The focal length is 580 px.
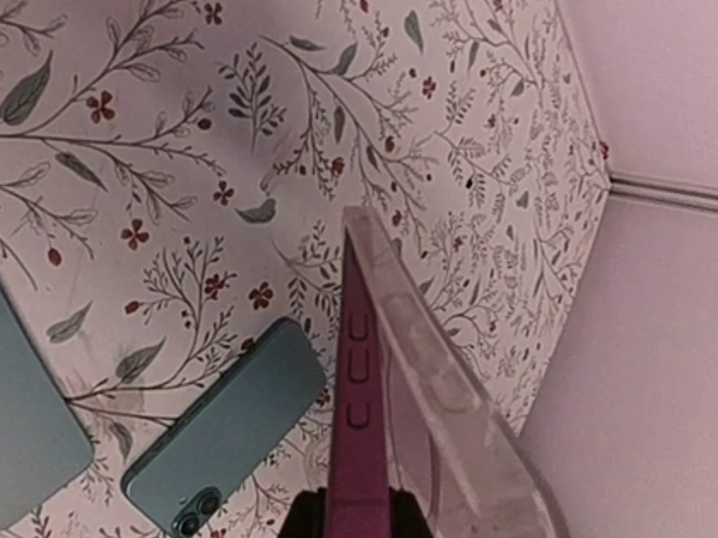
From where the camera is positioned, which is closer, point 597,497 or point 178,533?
point 178,533

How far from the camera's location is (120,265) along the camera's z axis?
0.847 feet

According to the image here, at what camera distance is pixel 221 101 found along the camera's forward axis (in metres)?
0.280

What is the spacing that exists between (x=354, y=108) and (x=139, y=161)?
0.502 ft

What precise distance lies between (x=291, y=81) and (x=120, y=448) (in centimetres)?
22.1

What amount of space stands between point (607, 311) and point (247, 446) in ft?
2.080

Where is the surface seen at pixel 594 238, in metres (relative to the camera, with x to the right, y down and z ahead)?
(0.364, -0.043, 0.853)

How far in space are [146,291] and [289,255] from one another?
96mm

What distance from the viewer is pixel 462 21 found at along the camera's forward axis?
427mm

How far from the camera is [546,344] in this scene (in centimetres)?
74.4

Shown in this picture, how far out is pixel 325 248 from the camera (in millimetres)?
367

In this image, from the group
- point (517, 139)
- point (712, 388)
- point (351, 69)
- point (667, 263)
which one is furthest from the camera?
point (667, 263)

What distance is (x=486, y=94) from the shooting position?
0.481 m

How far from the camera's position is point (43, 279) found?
0.752ft

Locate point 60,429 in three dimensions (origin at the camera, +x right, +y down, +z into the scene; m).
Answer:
(-0.140, 0.078, 0.245)

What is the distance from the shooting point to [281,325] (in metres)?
0.347

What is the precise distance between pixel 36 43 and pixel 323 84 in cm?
17.3

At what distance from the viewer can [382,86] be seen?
1.220 ft

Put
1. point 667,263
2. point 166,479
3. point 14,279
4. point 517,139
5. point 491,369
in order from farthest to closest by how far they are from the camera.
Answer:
point 667,263
point 491,369
point 517,139
point 166,479
point 14,279

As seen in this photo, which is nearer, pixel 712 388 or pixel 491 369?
pixel 491 369

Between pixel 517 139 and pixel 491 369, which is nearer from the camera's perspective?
pixel 517 139

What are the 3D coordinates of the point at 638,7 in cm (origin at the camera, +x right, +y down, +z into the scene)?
(30.6, -27.8, 53.8)

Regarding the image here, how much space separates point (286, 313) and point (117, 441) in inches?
5.04
